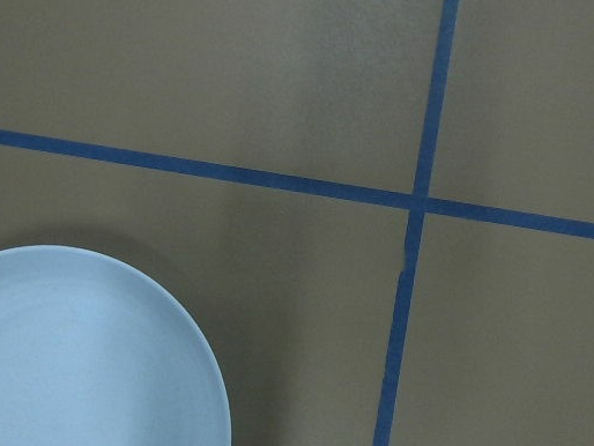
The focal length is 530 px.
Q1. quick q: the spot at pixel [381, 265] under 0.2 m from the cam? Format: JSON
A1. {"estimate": false}

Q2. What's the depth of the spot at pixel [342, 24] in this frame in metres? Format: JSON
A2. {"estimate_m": 0.367}

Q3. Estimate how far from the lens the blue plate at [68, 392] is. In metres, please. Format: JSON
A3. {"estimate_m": 0.341}

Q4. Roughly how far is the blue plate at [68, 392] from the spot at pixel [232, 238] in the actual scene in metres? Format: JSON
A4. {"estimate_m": 0.144}

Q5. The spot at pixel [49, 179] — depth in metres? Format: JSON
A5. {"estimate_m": 0.360}

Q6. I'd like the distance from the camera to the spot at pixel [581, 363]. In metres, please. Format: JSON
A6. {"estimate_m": 0.339}

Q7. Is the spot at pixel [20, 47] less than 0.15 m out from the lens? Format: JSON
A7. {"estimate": false}

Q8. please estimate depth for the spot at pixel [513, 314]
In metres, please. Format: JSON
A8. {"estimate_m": 0.343}

